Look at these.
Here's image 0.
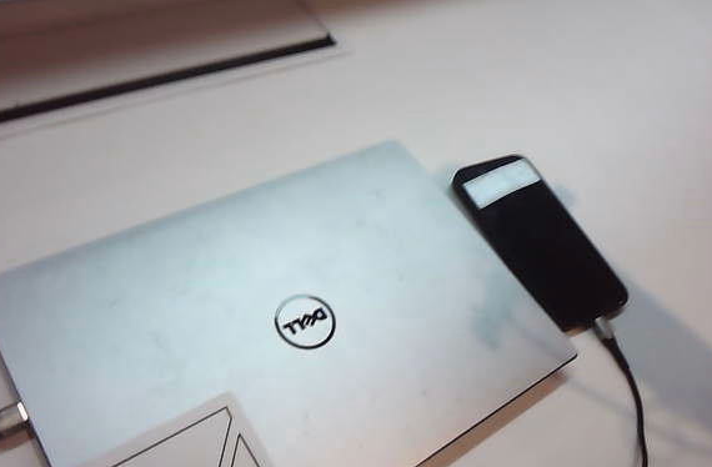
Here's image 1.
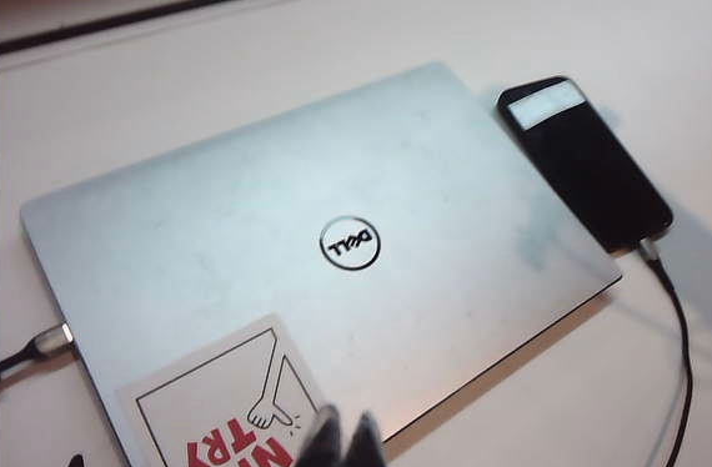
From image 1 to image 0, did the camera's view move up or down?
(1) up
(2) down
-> (1)
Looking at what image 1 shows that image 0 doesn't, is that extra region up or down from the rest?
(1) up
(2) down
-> (2)
